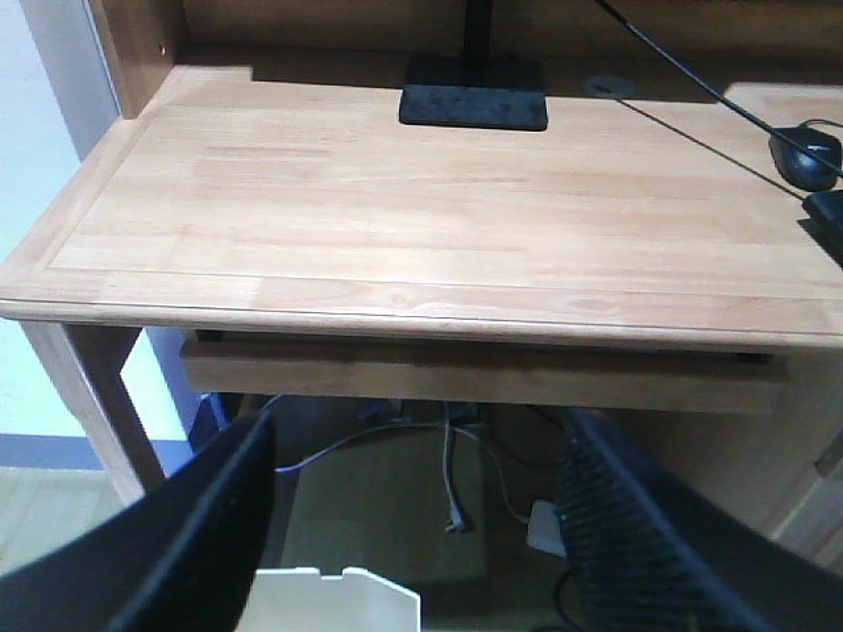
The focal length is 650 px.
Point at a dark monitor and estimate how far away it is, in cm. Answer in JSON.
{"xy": [660, 558], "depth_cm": 7.7}
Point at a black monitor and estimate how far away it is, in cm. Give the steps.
Location: (469, 91)
Opposite edges: (411, 60), (539, 66)
Size in the image = √((539 − 411)² + (66 − 60)²) = 128 px
Real size ≈ 16.7 cm
Distance from the camera = focal length × real size ÷ size in the image = 650 × 16.7 ÷ 128 = 84.8 cm
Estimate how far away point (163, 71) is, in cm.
81.2
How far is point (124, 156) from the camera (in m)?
0.682
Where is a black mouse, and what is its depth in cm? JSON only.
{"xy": [797, 167], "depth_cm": 67.9}
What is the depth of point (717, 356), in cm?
58.4
